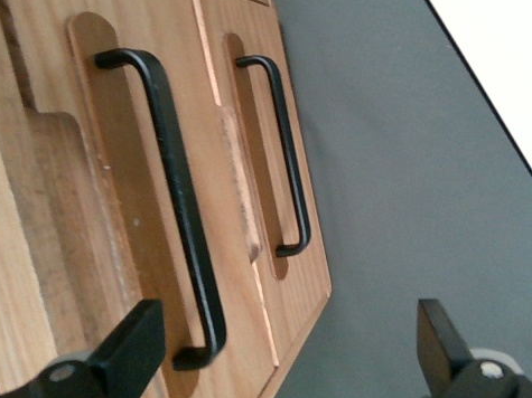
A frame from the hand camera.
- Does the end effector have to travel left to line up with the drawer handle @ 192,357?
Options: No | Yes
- Yes
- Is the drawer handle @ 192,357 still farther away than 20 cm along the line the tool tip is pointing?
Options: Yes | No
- No
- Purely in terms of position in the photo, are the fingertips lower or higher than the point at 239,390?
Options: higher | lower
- higher
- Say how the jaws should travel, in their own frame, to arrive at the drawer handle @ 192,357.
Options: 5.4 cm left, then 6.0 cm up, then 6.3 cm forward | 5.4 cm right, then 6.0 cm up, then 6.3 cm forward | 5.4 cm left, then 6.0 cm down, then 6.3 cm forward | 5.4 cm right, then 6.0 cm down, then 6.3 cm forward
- 5.4 cm left, then 6.0 cm down, then 6.3 cm forward
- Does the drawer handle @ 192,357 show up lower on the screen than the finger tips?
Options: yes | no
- yes
